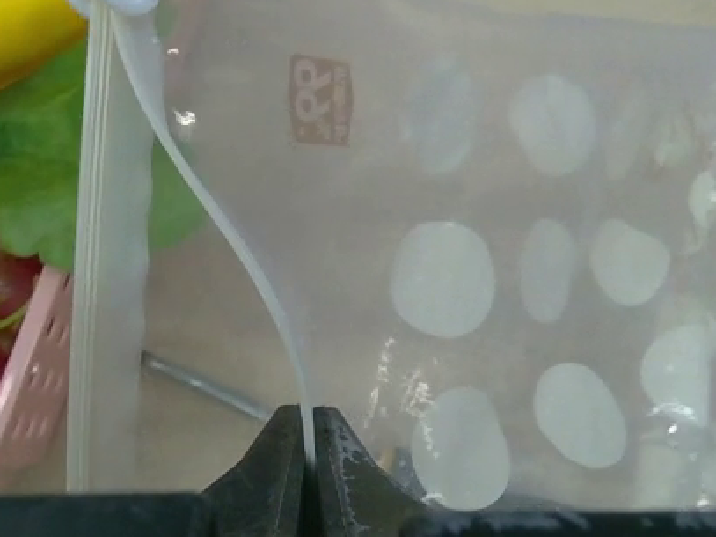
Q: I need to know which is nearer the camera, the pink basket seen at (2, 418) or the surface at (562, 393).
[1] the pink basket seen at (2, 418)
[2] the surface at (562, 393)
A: 1
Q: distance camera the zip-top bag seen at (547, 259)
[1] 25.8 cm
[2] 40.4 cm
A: 1
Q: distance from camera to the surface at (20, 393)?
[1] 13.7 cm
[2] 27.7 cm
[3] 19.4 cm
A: 3
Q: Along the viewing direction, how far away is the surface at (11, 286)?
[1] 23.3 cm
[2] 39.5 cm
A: 1
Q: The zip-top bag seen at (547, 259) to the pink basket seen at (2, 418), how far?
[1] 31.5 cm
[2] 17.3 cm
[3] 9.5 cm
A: 2
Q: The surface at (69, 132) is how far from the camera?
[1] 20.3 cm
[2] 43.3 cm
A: 1
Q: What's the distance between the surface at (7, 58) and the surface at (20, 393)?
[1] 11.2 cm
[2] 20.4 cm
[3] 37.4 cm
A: 1
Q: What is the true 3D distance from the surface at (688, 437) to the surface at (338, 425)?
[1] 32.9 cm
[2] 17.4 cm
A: 2
